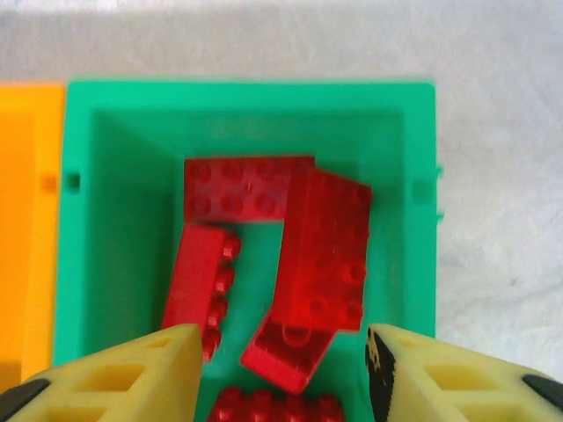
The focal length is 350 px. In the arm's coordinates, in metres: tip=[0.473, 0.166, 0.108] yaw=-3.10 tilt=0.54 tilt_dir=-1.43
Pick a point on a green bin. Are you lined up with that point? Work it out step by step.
Green bin: pixel (115, 221)
Where the gripper would land: (288, 313)
Error right in the image: about -0.064 m
Error up in the image: about 0.035 m
Image right, in the arm's axes = (cos(yaw), sin(yaw)) = (cos(-3.10), sin(-3.10)) = (-0.999, -0.042)
Image up, in the arm's axes = (-sin(yaw), cos(yaw)) = (0.042, -0.999)
Move = error right * image right + error up * image up = -0.064 * (-0.999, -0.042) + 0.035 * (0.042, -0.999) = (0.065, -0.032) m
New position = tip + move = (0.473, 0.166) + (0.065, -0.032) = (0.538, 0.134) m
Length of the move = sqrt(0.065^2 + (-0.032)^2) = 0.072 m
Lined up (within 0.02 m)? 0.072 >= 0.02, so no
